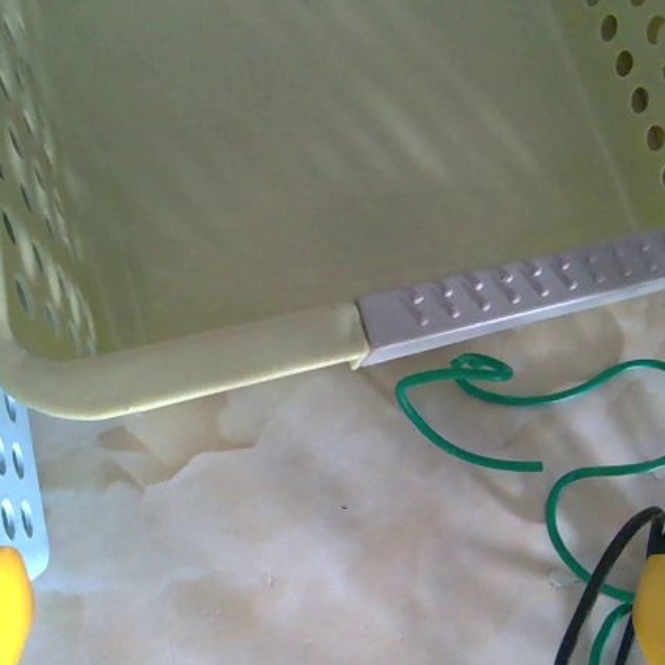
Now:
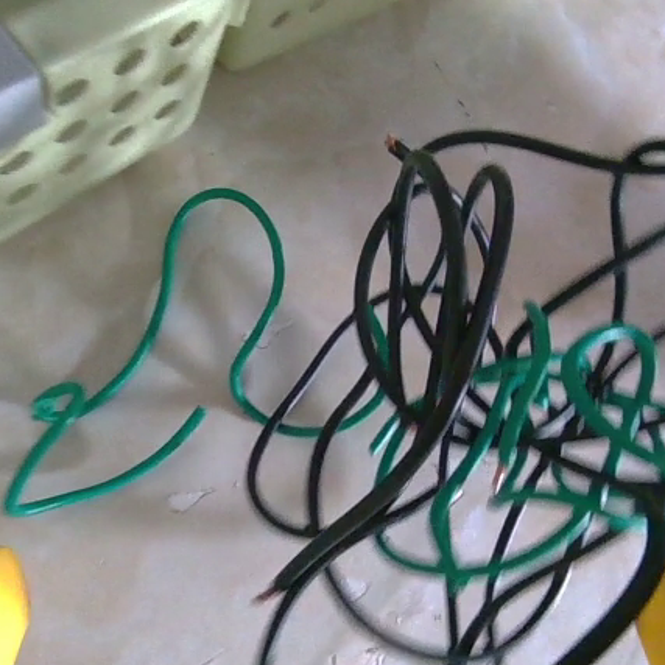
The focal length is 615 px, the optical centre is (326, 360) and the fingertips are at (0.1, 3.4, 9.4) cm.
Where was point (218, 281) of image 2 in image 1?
[638, 411]
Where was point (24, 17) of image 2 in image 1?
out of view
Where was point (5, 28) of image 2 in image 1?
out of view
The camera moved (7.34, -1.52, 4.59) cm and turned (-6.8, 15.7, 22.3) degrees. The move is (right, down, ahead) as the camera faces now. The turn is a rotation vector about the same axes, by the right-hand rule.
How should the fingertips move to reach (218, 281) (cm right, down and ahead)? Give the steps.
Same point in image 1: (638, 411)
Lens distortion: small
With the camera's turn undone = (638, 411) rotated by (6.8, -15.7, -22.3) degrees = (436, 257)
Disparity in x = 436 − 218 = 218 px
Pixels from centre = 436 − 326 = 110 px
Depth = (focal length × move right − pixels from centre × move ahead) / disparity = (615 × 7.34 − 110 × 4.59) / 218 = (4514.1 − 504.9) / 218 = 4009.2 / 218 = 18.4 cm
Right of the camera = (x − centre x) × depth / focal length = (218 − 326) × 18.4 / 615 = -3.2 cm
Down from the camera = (y − centre y) × depth / focal length = (281 − 360) × 18.4 / 615 = -2.4 cm
From the fingertips = (right, down, depth) − fingertips = (-3.2, -2.4, 18.4) − (0.1, 3.4, 9.4) = (-3.3, -5.8, 9.0) cm
Is that point where the fingertips would close? no
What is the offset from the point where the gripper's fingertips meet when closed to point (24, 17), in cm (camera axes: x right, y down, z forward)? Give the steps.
Same point in image 1: out of view, so can't triangulate
Depth by eye ≈ 9.2 cm
Right of the camera = (x − centre x) × depth / focal length = (24 − 326) × 9.2 / 615 = -4.5 cm
Down from the camera = (y − centre y) × depth / focal length = (17 − 360) × 9.2 / 615 = -5.1 cm
From the fingertips = (right, down, depth) − fingertips = (-4.5, -5.1, 9.2) − (0.1, 3.4, 9.4) = (-4.6, -8.5, -0.2) cm
Is that point where the fingertips would close? no
